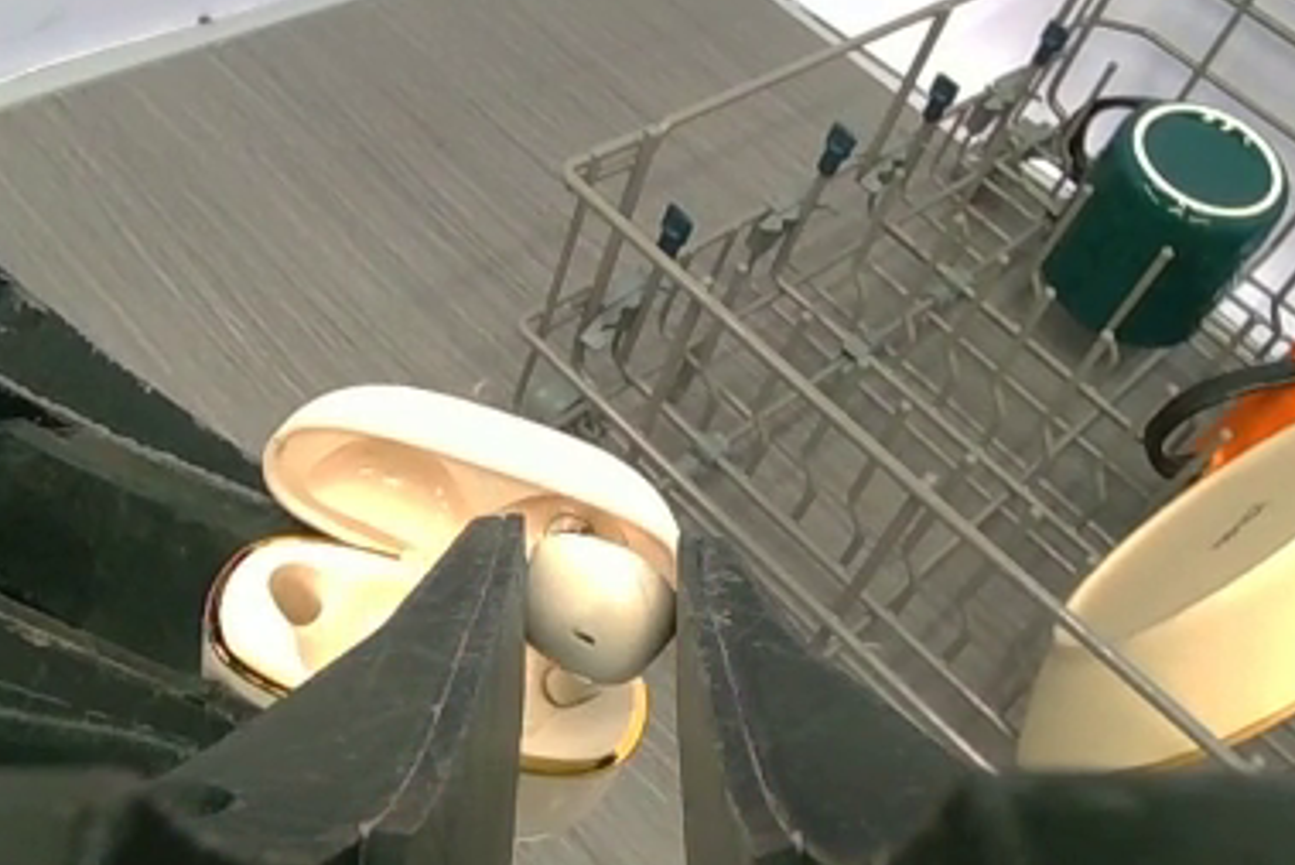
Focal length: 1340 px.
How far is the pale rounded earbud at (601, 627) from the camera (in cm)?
15.5
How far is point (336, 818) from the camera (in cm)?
7.1
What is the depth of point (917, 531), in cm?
55.0
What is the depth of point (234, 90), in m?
0.644
